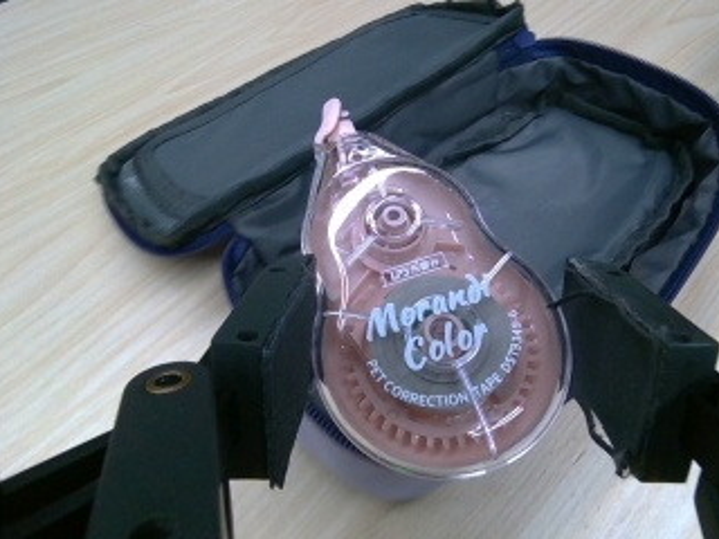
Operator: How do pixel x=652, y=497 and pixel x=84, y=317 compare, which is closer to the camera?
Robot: pixel x=652, y=497
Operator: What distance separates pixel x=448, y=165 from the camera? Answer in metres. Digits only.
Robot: 0.249
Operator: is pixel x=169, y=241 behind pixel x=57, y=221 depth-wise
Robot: nope
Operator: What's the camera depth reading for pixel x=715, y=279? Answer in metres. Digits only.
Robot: 0.203
